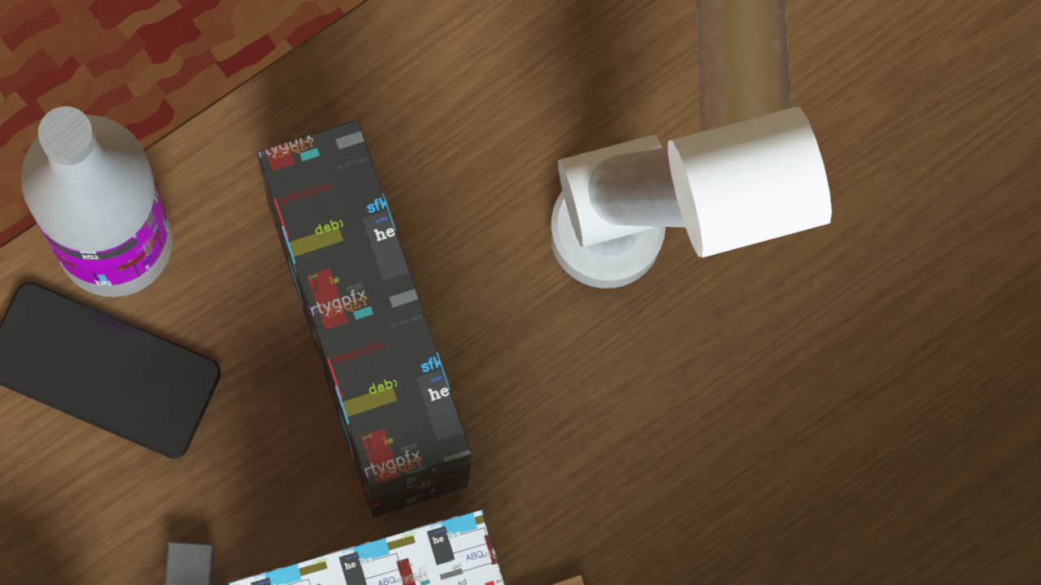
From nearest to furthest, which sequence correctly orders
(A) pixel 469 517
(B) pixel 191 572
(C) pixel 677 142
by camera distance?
1. (C) pixel 677 142
2. (A) pixel 469 517
3. (B) pixel 191 572

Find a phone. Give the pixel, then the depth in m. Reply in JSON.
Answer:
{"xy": [104, 370], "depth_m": 2.101}

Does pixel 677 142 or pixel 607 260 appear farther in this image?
pixel 607 260

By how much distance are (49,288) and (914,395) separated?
56.3cm

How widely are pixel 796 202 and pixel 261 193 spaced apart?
72.0 centimetres

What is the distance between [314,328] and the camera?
199.4cm

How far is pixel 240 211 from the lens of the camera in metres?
2.131

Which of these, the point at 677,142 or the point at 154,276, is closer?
the point at 677,142

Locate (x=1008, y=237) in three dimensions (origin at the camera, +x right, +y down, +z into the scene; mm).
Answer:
(319, -36, 2144)

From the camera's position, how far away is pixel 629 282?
2.121 metres

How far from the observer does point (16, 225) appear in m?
2.818

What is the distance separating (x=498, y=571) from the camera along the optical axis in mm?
1884

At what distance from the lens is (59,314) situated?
210.6cm

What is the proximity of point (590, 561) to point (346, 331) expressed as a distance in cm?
25.3

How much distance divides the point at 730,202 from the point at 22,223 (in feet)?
4.744

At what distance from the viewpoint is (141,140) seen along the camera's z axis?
2.835 metres

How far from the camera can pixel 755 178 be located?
4.824 ft

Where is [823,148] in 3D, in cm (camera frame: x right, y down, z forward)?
(19.9, -9.5, 215.1)
